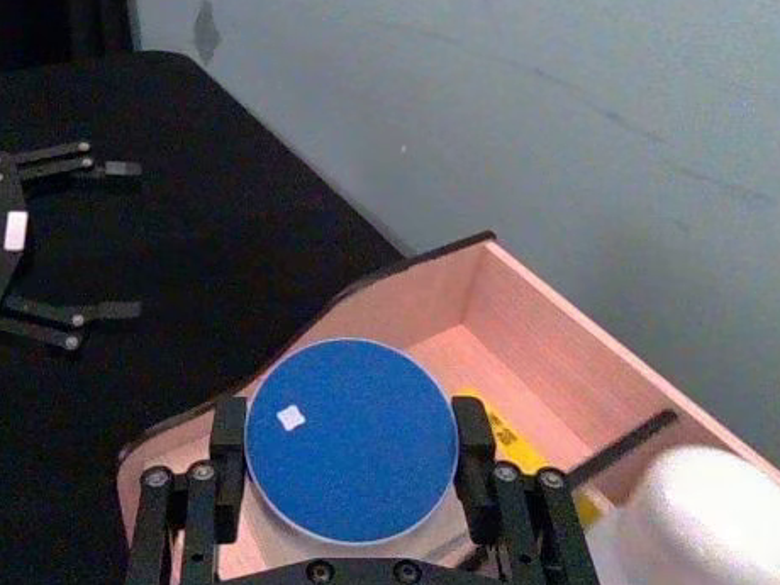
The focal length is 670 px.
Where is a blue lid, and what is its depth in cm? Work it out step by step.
Location: (350, 424)
Endpoints: (246, 440), (455, 440)
Apparent size = 455 - 246 = 209 px
Physical size ≈ 4.7 cm
Depth = focal length * physical size / apparent size = 670 * 4.7 / 209 = 15.1 cm
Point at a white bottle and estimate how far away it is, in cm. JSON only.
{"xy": [707, 541], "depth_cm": 14.4}
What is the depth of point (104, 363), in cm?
41.2
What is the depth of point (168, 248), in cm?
50.7
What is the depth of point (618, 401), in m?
0.269
